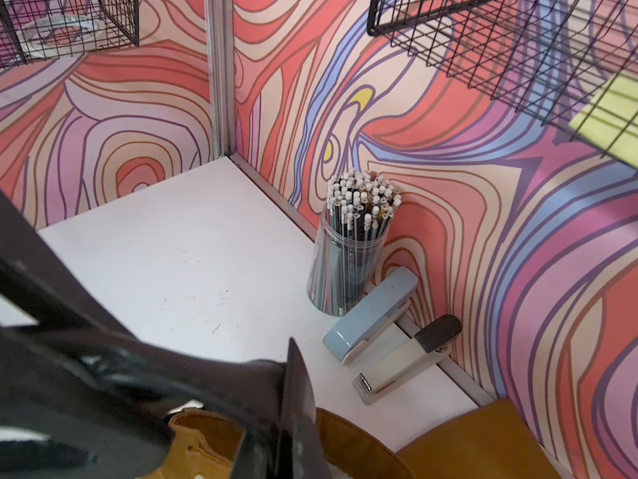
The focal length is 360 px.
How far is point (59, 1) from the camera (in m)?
0.450
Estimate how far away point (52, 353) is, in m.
0.074
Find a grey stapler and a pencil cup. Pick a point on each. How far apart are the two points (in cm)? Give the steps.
Grey stapler: at (381, 307), depth: about 47.1 cm
Pencil cup: at (345, 258), depth: about 44.5 cm
Difference in the image plane: about 8.1 cm
Depth difference = 47.1 - 44.5 = 2.6 cm
Distance = sqrt(difference in the image plane^2 + depth difference^2) = sqrt(8.1^2 + 2.6^2) = 8.5 cm
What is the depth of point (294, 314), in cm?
51.8
